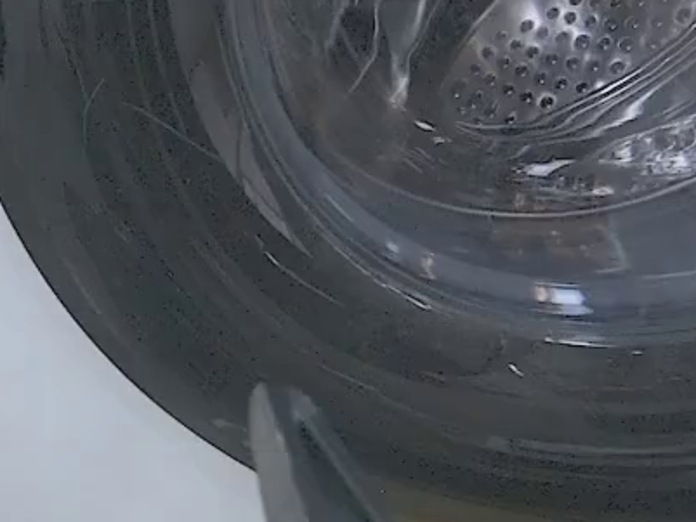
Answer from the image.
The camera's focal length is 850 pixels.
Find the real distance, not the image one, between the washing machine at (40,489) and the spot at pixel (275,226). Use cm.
About 20.4 cm apart.
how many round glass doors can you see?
just one
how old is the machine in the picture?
can't tell its age from the photo.
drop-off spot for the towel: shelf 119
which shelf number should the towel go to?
shelf 119
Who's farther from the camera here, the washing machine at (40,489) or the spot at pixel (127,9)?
The washing machine at (40,489) is the more distant one.
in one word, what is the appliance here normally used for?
laundry
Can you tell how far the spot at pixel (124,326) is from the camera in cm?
The depth is 34.6 cm.
